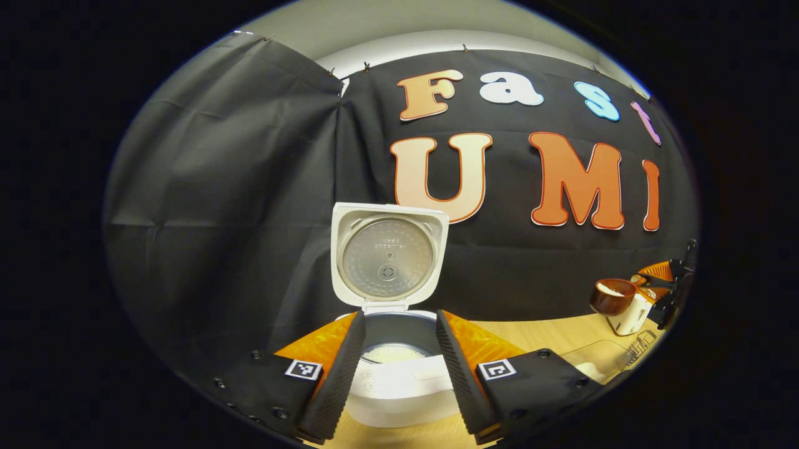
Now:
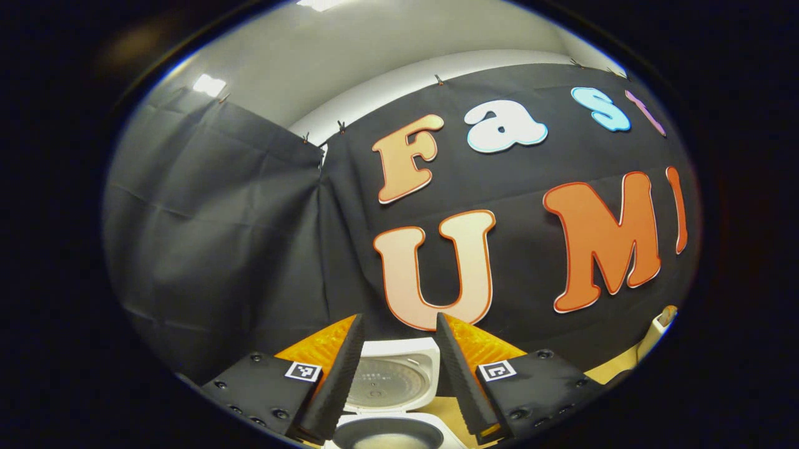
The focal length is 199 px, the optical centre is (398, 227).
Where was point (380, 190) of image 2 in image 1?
[402, 111]
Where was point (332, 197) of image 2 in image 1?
[351, 116]
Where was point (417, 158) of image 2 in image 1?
[437, 95]
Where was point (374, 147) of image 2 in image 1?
[399, 83]
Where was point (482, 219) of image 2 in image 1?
[483, 139]
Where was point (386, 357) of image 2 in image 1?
[409, 212]
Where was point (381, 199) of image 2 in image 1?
[402, 117]
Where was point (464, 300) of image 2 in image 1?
[462, 196]
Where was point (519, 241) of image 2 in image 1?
[508, 159]
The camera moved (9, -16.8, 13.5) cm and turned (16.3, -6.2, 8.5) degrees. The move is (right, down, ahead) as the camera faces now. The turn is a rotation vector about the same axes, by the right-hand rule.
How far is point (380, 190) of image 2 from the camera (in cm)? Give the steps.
Same point in image 1: (402, 111)
Lens distortion: too large to triangulate
Estimated depth ≈ 66.5 cm
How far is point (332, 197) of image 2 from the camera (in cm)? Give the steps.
Same point in image 1: (351, 116)
Lens distortion: too large to triangulate
Estimated depth ≈ 84.0 cm
